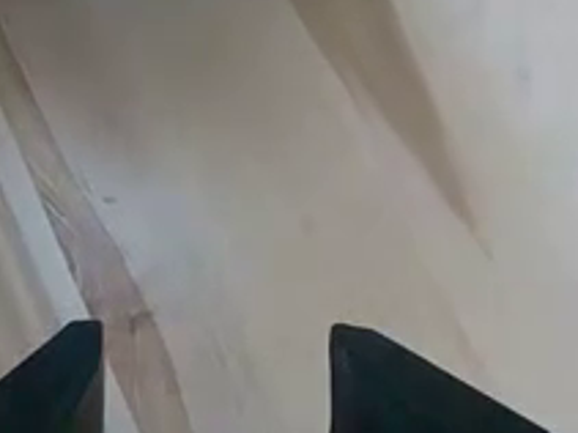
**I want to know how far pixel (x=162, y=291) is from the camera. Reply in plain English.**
Measured from the camera, pixel (x=162, y=291) is 25 cm away.

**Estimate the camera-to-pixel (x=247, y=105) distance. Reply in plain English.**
Along the camera's viewing axis, pixel (x=247, y=105) is 27 cm out.

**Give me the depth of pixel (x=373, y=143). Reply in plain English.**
The camera is separated from pixel (x=373, y=143) by 26 cm.

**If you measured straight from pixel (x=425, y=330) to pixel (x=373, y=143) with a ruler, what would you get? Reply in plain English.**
Straight-line distance, pixel (x=425, y=330) to pixel (x=373, y=143): 6 cm.

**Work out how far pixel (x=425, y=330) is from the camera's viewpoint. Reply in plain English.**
Measured from the camera, pixel (x=425, y=330) is 25 cm away.

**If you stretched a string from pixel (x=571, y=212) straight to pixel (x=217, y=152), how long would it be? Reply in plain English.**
The distance separating pixel (x=571, y=212) and pixel (x=217, y=152) is roughly 10 cm.

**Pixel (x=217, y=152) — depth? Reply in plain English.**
Measured from the camera, pixel (x=217, y=152) is 26 cm away.

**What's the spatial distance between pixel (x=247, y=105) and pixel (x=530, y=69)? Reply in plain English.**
The distance of pixel (x=247, y=105) from pixel (x=530, y=69) is about 8 cm.

